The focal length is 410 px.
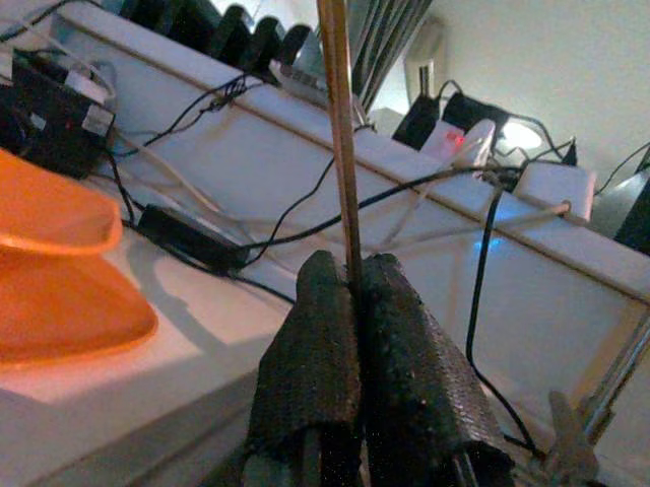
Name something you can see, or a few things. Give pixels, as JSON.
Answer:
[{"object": "thin wooden chopstick", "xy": [341, 141]}]

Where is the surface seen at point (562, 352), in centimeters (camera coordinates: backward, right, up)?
(-41.7, 24.6, -11.7)

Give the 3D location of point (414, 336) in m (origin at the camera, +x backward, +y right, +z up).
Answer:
(-0.065, 0.014, -0.016)

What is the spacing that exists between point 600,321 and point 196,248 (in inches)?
17.63

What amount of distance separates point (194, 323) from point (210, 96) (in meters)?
0.354

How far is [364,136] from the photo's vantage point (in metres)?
0.485

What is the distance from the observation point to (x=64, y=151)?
525mm

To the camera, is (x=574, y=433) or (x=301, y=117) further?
(x=301, y=117)

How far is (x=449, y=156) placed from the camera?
1.694ft

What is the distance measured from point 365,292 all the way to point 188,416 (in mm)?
175

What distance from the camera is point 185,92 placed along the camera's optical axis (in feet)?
1.881

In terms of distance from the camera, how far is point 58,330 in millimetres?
186

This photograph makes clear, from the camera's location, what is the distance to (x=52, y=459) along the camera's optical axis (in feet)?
0.487

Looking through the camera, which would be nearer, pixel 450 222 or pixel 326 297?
pixel 326 297

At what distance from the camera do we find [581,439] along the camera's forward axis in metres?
0.346

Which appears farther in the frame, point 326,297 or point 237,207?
point 237,207

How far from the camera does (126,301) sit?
24.3 centimetres

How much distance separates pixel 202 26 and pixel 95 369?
2.063ft
